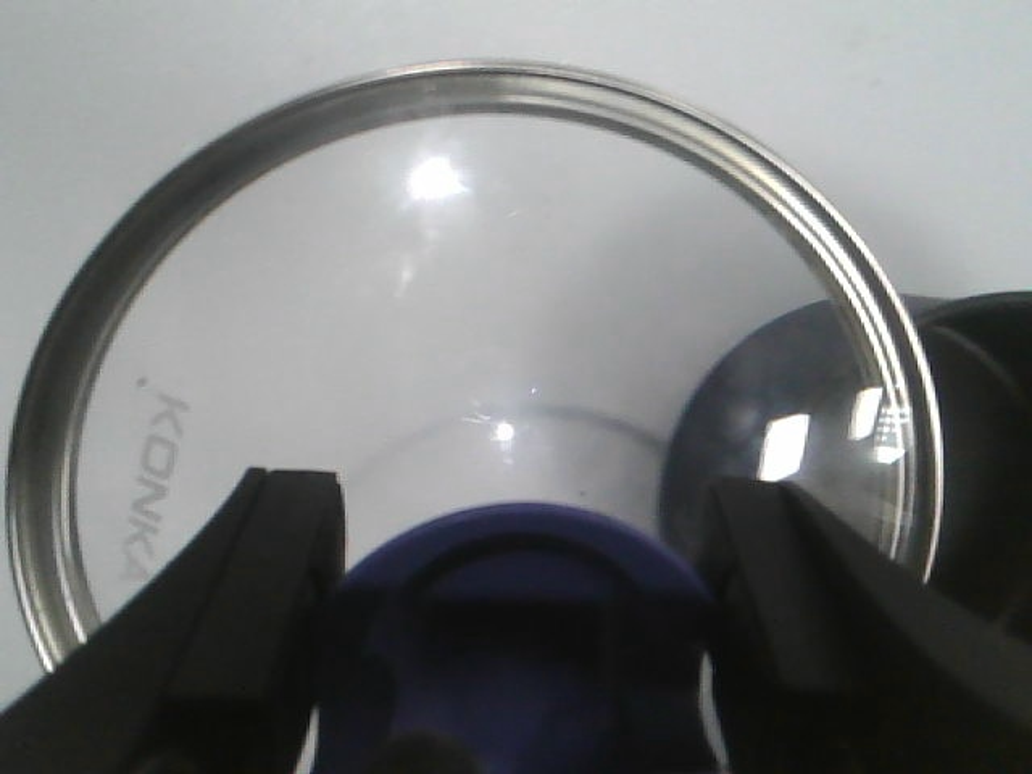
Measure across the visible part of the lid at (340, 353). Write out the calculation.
Physical span ≈ 17.9 cm
Endpoints: (25, 387), (894, 294)
Span in pixels = √((894 - 25)² + (387 - 294)²) = 874 px
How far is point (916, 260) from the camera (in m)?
0.296
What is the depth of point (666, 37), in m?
0.281
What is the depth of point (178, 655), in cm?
7.7
